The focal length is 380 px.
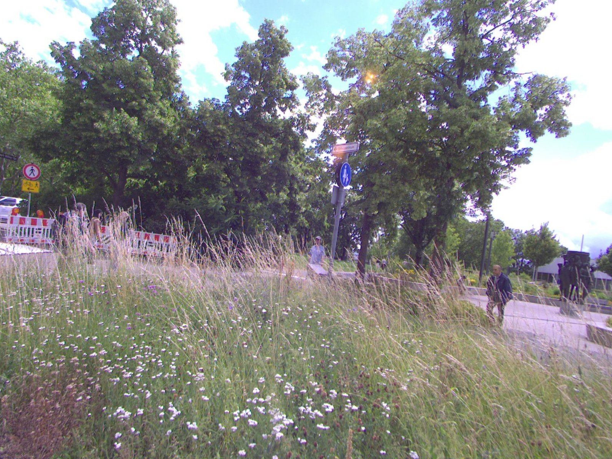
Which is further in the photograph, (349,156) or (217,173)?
(217,173)

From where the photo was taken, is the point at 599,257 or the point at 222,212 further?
the point at 599,257

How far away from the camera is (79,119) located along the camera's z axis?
602 inches

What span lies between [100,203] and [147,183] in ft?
7.95

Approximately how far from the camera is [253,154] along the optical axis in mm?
18113

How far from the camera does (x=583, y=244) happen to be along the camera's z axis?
48.7 meters

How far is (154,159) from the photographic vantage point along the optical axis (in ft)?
53.1

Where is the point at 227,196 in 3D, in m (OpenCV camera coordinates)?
(-3.62, -1.44, 17.06)

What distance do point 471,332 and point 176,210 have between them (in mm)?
14499

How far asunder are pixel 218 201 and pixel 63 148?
6.83 m

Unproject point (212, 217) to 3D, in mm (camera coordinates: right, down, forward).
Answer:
(-4361, -520, 17341)

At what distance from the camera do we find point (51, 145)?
49.7ft

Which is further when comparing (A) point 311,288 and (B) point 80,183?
(B) point 80,183

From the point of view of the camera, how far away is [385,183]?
10.6 meters

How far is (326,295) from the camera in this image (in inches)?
209

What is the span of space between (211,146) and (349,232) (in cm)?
3402

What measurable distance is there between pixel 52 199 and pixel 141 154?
5.80 m

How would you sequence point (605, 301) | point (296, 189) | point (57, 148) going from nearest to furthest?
1. point (57, 148)
2. point (296, 189)
3. point (605, 301)

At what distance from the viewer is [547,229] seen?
32289mm

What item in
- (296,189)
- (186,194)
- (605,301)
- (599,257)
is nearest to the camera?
(186,194)

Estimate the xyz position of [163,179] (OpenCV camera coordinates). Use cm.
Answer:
(-734, -245, 1904)

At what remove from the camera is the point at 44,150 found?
49.9 ft

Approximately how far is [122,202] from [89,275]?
1481 centimetres
